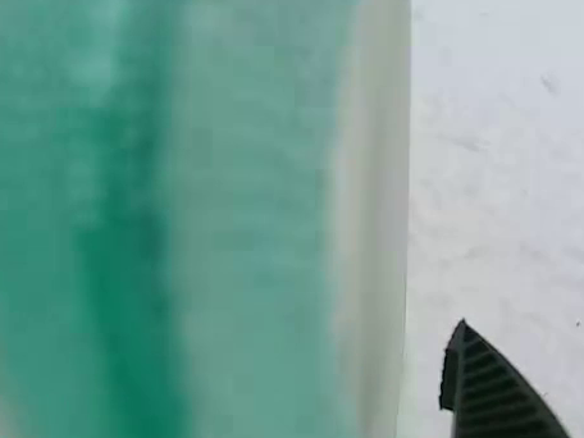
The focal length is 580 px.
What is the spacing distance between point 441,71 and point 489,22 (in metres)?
0.062

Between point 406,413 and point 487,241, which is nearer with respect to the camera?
point 406,413

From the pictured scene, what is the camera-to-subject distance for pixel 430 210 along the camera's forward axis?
294 millimetres

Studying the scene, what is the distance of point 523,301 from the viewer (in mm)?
256

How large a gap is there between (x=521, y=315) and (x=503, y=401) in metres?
0.176

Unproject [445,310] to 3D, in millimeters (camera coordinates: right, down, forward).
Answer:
(68, 41, 256)

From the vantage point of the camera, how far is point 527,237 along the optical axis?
10.96 inches

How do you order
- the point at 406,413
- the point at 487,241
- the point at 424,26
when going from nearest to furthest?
the point at 406,413
the point at 487,241
the point at 424,26

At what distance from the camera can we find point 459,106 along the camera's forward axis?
0.342 meters

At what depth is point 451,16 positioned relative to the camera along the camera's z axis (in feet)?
1.317

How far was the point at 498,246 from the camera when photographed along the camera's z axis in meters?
0.277

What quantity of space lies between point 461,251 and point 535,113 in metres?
0.111

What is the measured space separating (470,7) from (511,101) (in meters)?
0.102

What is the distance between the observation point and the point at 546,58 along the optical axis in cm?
36.3

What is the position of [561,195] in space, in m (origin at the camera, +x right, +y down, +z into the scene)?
(0.136, -0.012, 0.293)

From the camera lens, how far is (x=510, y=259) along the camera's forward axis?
0.890 ft

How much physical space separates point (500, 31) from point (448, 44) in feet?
0.119

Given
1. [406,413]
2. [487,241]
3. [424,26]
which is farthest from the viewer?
[424,26]

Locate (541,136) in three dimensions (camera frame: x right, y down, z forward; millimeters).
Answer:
(138, -46, 321)

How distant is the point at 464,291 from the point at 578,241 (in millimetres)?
62

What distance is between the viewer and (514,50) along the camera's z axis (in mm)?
371

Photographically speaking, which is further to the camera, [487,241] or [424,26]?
[424,26]
